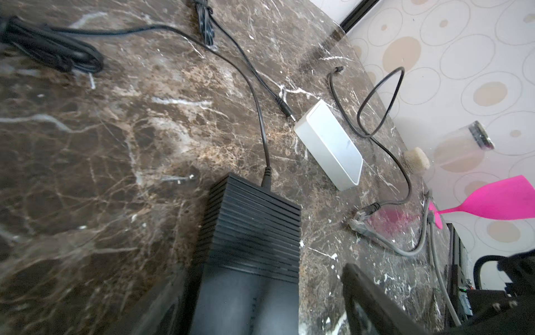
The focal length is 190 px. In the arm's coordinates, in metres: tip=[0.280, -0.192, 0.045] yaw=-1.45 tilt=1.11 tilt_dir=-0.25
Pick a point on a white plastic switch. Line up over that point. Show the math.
White plastic switch: at (318, 129)
Spot straight below the gripper: (251, 276)
Offset right in the picture ~ 0.092 m
Offset up in the picture ~ 0.144 m
Picture right, in the arm's axes = (cos(yaw), sin(yaw)) = (cos(-1.45), sin(-1.45)) = (0.121, -0.993)
Picture up, in the arm's axes = (-sin(yaw), cos(yaw)) = (0.993, 0.121)
Move = offset right * picture right + offset up * picture up = 0.092 * (0.121, -0.993) + 0.144 * (0.993, 0.121) = (0.154, -0.074) m
Goal = tip + move = (0.280, -0.192) + (0.154, -0.074) = (0.434, -0.266) m
Distance to move = sqrt(0.154**2 + (-0.074)**2) = 0.171 m
Lined up already (within 0.02 m)? 0.171 >= 0.02, so no
